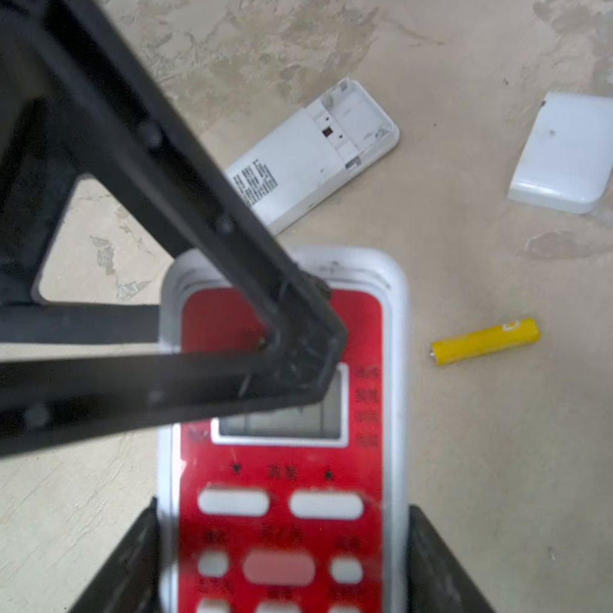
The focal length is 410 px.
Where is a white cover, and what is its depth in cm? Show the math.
Position in the image: (569, 150)
Edge pixels: (550, 208), (590, 95)
Apparent size = √((590 - 550)² + (208 - 95)²) = 120 px
Physical size ≈ 5.4 cm
Depth = focal length × physical size / apparent size = 410 × 5.4 / 120 = 18.4 cm
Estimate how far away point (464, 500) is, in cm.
17.0
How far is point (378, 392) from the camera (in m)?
0.083
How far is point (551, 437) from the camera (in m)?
0.165
